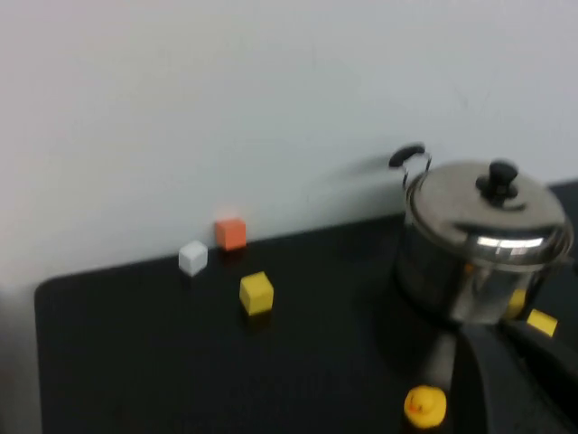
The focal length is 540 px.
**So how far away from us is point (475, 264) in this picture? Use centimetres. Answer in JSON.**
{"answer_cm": 69.6}

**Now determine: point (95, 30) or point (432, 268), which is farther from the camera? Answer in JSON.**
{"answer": "point (432, 268)"}

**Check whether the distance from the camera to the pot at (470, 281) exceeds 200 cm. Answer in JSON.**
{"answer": false}

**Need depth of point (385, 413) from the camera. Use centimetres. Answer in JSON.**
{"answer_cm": 64.5}

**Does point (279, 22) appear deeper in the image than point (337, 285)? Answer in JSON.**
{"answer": false}

